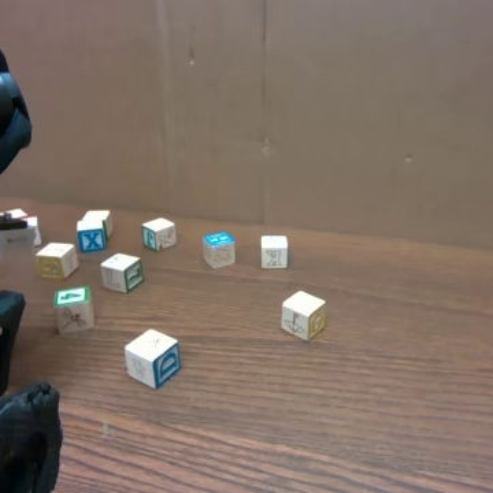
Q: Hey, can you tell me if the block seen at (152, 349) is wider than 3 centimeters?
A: Yes.
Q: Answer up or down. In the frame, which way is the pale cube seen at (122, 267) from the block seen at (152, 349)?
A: Up.
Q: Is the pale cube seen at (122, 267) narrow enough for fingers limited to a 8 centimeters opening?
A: Yes.
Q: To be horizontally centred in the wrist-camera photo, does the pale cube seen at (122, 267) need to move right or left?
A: Right.
